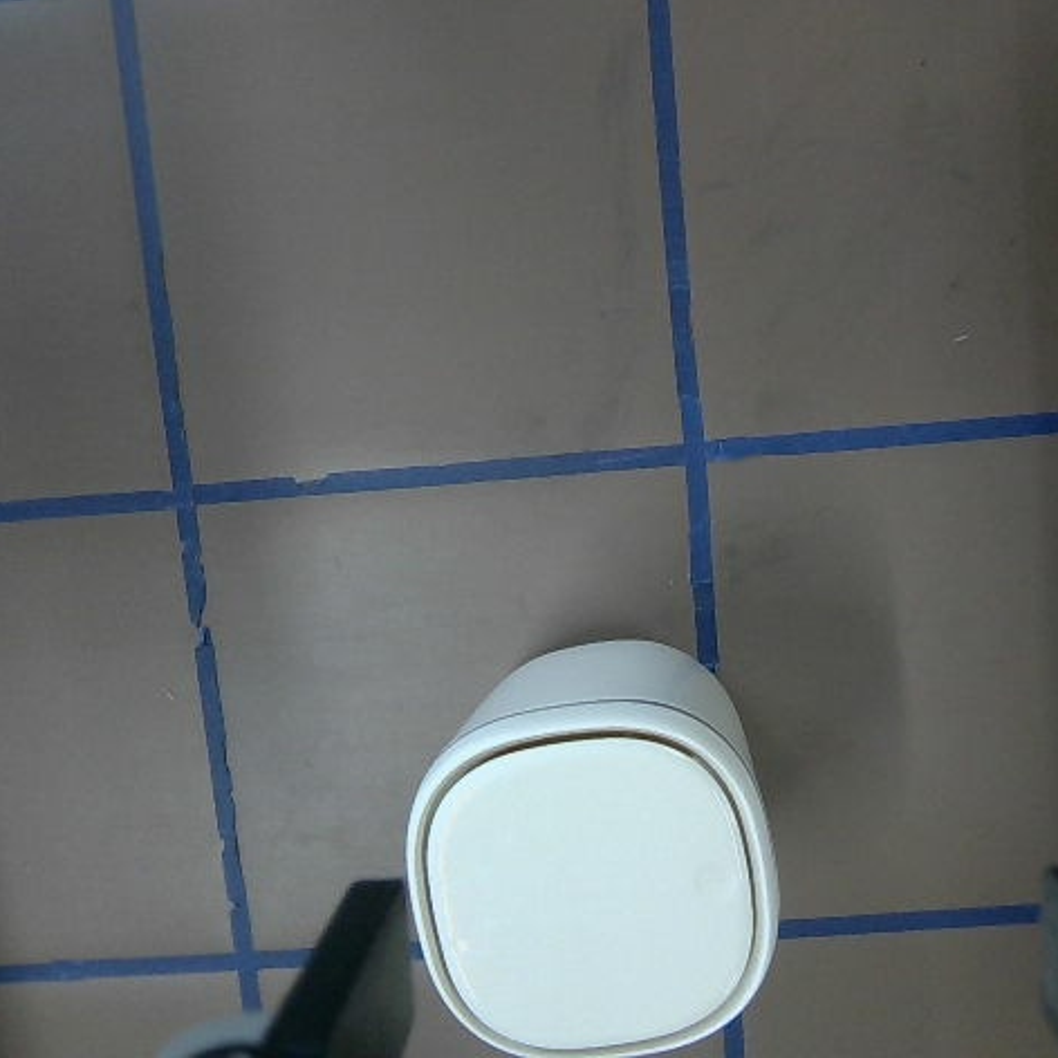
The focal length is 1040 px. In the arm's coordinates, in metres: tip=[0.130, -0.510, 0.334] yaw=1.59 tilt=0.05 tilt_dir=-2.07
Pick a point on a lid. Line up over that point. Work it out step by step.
Lid: at (588, 873)
Where the gripper would land: (701, 597)
Gap right in the picture ≈ -0.042 m
Gap up in the picture ≈ -0.079 m
Picture right, in the arm's axes = (cos(yaw), sin(yaw)) = (cos(1.59), sin(1.59)) = (-0.019, 1.000)
Picture up, in the arm's axes = (-sin(yaw), cos(yaw)) = (-1.000, -0.019)
Move = gap right · picture right + gap up · picture up = -0.042 · (-0.019, 1.000) + (-0.079) · (-1.000, -0.019) = (0.080, -0.040) m
Target = tip + move = (0.130, -0.510) + (0.080, -0.040) = (0.210, -0.550) m
Distance to move = √(0.080² + (-0.040)²) = 0.089 m
Already lined up (within 0.02 m)? 0.089 ≥ 0.02, so no
